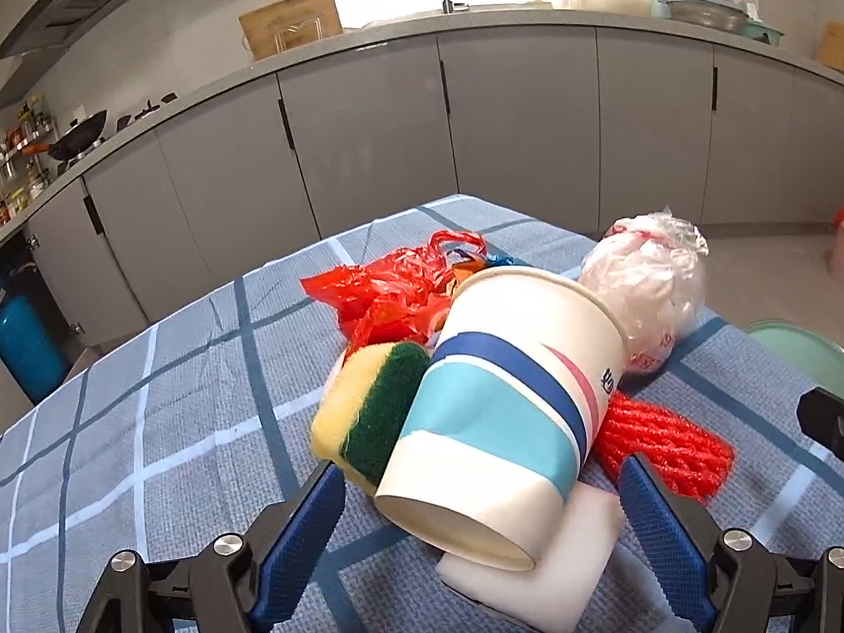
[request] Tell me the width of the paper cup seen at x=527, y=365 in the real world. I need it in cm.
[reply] 5.4 centimeters
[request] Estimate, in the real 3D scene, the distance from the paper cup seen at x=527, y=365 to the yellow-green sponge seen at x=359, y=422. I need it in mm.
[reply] I get 55 millimeters.
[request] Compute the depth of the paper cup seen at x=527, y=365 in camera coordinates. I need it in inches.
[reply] The paper cup seen at x=527, y=365 sits about 4.6 inches away.
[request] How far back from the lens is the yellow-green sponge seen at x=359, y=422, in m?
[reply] 0.124 meters or so.
